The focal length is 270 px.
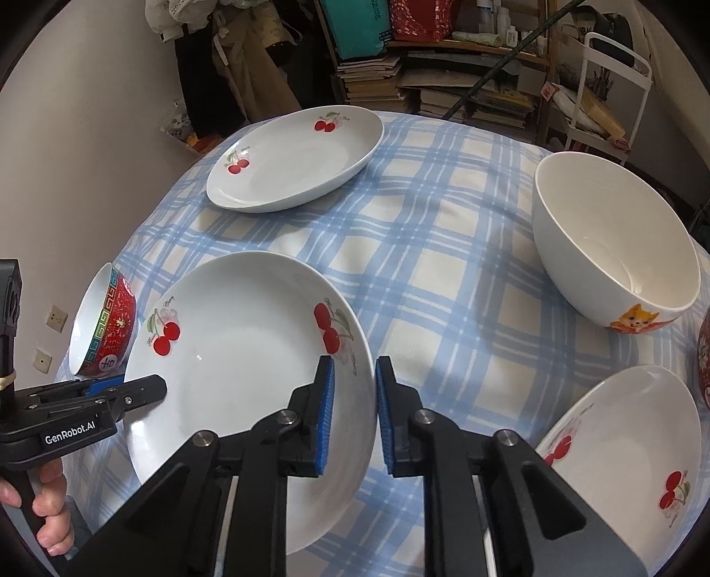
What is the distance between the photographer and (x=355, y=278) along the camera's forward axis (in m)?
0.170

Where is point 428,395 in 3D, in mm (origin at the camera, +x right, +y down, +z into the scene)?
(38, 52, 130)

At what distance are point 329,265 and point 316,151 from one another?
16.2cm

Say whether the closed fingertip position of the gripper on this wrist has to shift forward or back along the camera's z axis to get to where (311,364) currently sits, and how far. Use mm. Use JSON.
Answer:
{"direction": "forward", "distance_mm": 21}

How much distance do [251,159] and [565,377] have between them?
359 millimetres

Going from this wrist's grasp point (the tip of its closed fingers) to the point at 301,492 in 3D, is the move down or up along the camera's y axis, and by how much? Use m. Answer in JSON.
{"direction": "down", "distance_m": 0.064}

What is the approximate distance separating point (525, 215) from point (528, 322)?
89 mm

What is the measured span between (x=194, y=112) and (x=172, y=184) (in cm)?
35.9

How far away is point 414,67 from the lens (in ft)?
2.121

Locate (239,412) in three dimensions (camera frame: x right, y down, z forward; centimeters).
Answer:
(-7.0, 7.3, 14.7)

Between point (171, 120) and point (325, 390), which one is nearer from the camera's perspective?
point (325, 390)

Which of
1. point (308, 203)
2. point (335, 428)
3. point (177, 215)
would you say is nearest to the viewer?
point (335, 428)

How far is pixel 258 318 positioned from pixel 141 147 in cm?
108.9

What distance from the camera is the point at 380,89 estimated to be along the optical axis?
696 millimetres

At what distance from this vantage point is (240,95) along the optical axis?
70.2cm

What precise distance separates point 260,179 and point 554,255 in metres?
0.273

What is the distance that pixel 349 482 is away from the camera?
0.324ft

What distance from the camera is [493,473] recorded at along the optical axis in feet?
0.195

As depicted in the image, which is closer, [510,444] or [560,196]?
[510,444]

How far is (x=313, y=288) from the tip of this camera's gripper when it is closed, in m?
0.050

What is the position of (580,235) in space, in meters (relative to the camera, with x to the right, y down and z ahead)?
(0.177, -0.046, 0.156)

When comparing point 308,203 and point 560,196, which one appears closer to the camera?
point 560,196

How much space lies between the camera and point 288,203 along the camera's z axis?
199 millimetres

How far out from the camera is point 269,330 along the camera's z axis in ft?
0.547

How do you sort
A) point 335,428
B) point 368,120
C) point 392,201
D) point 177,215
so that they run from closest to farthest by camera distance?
point 335,428 → point 392,201 → point 368,120 → point 177,215

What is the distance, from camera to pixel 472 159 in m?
0.206

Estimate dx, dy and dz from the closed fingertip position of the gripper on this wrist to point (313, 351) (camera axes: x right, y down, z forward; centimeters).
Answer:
(-2.4, -0.4, 2.3)
